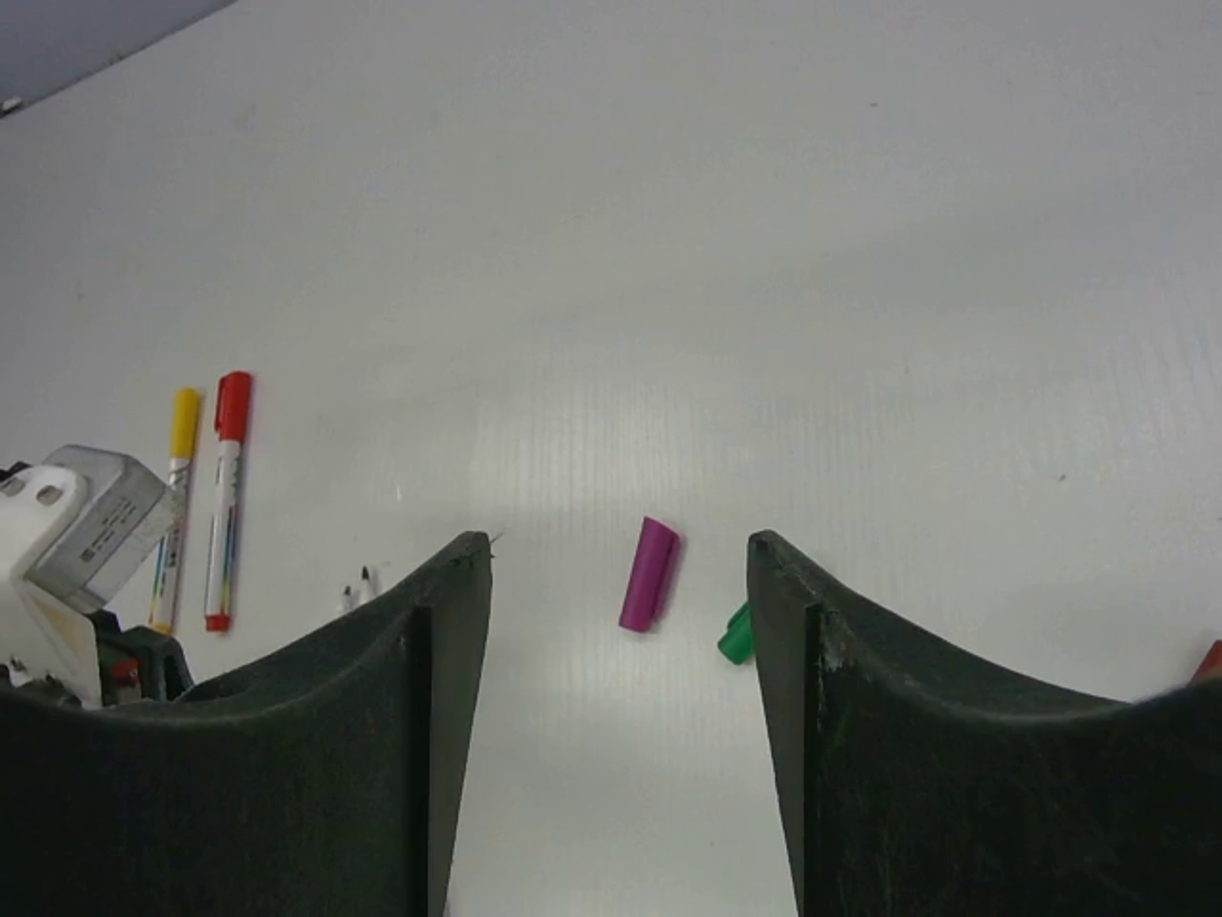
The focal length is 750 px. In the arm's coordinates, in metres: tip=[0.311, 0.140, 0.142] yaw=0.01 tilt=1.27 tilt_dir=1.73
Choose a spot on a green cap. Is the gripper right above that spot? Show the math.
Green cap: pixel (736, 644)
Where the gripper would land: (787, 624)
Offset right in the image ≈ -0.016 m
Offset up in the image ≈ -0.006 m
Image right, in the arm's axes = (cos(yaw), sin(yaw)) = (cos(0.01), sin(0.01)) = (1.000, 0.010)
Image up, in the arm's axes = (-sin(yaw), cos(yaw)) = (-0.010, 1.000)
Move = offset right × image right + offset up × image up = -0.016 × (1.000, 0.010) + (-0.006) × (-0.010, 1.000) = (-0.016, -0.006) m
Target = tip + move = (0.311, 0.140) + (-0.016, -0.006) = (0.295, 0.134) m
Length of the move = √((-0.016)² + (-0.006)²) = 0.017 m
Lined up (within 0.02 m)? 0.017 < 0.02, so yes
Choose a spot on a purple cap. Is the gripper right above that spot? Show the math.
Purple cap: pixel (659, 543)
Where the gripper would land: (787, 624)
Offset right in the image ≈ -0.043 m
Offset up in the image ≈ 0.031 m
Image right, in the arm's axes = (cos(yaw), sin(yaw)) = (cos(0.01), sin(0.01)) = (1.000, 0.010)
Image up, in the arm's axes = (-sin(yaw), cos(yaw)) = (-0.010, 1.000)
Move = offset right × image right + offset up × image up = -0.043 × (1.000, 0.010) + 0.031 × (-0.010, 1.000) = (-0.043, 0.031) m
Target = tip + move = (0.311, 0.140) + (-0.043, 0.031) = (0.268, 0.171) m
Length of the move = √((-0.043)² + 0.031²) = 0.053 m
Lined up (within 0.02 m)? 0.053 ≥ 0.02, so no
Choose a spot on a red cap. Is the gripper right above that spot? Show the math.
Red cap: pixel (235, 386)
Where the gripper would land: (787, 624)
Offset right in the image ≈ -0.286 m
Offset up in the image ≈ 0.144 m
Image right, in the arm's axes = (cos(yaw), sin(yaw)) = (cos(0.01), sin(0.01)) = (1.000, 0.010)
Image up, in the arm's axes = (-sin(yaw), cos(yaw)) = (-0.010, 1.000)
Move = offset right × image right + offset up × image up = -0.286 × (1.000, 0.010) + 0.144 × (-0.010, 1.000) = (-0.287, 0.141) m
Target = tip + move = (0.311, 0.140) + (-0.287, 0.141) = (0.024, 0.281) m
Length of the move = √((-0.287)² + 0.141²) = 0.320 m
Lined up (within 0.02 m)? 0.320 ≥ 0.02, so no
